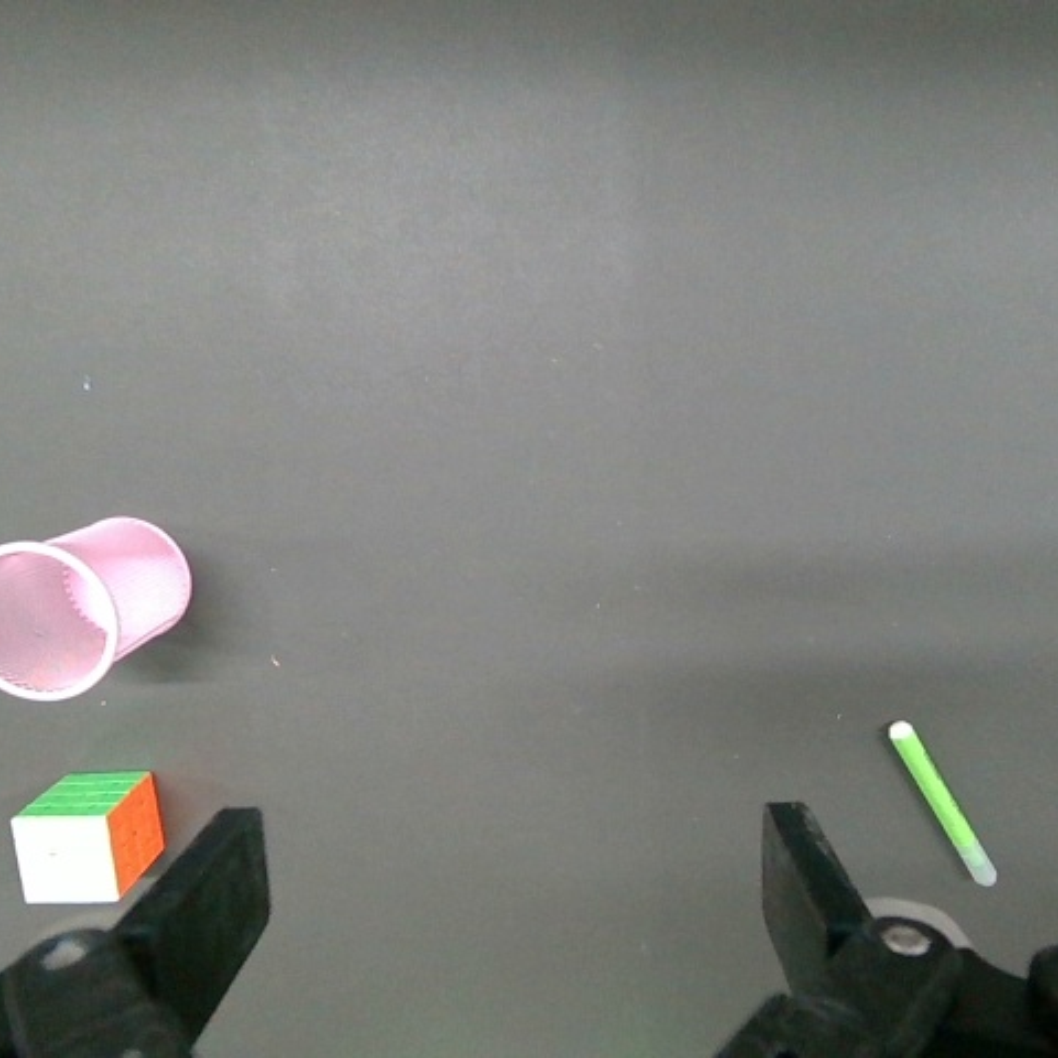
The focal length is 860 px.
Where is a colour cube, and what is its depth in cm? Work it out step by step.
Position in the image: (87, 836)
Edge pixels: (81, 775), (97, 902)
Apparent size = sqrt((97 - 81)^2 + (902 - 775)^2) = 128 px
True size ≈ 8.5 cm
Distance from the camera = focal length * true size / apparent size = 860 * 8.5 / 128 = 57.1 cm
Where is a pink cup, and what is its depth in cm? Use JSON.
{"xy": [69, 611], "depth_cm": 53.5}
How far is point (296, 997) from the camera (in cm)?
61.8
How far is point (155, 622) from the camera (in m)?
0.513
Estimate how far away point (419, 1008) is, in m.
0.617
